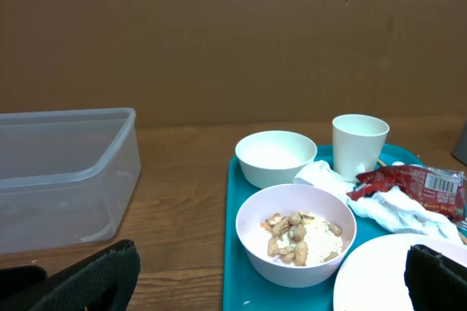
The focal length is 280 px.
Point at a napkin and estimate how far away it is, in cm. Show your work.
Position in the image: (398, 212)
Opposite edges: (305, 165), (462, 242)
Size in pixels = √((462 - 305)² + (242 - 165)²) = 175 px
Actual size ≈ 19.1 cm
Depth = focal length · actual size / size in pixels = 280 · 19.1 / 175 = 30.6 cm
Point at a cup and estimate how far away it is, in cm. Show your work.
Position in the image: (363, 150)
Opposite edges: (334, 148), (381, 147)
Size in pixels = √((381 - 334)² + (148 - 147)²) = 47 px
Actual size ≈ 6.3 cm
Depth = focal length · actual size / size in pixels = 280 · 6.3 / 47 = 37.5 cm
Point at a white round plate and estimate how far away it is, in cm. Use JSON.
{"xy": [369, 288], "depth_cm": 26.2}
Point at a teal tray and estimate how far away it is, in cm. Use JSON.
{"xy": [248, 288], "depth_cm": 26.8}
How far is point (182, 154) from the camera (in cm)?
50.1
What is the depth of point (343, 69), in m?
0.596
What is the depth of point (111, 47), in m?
0.515
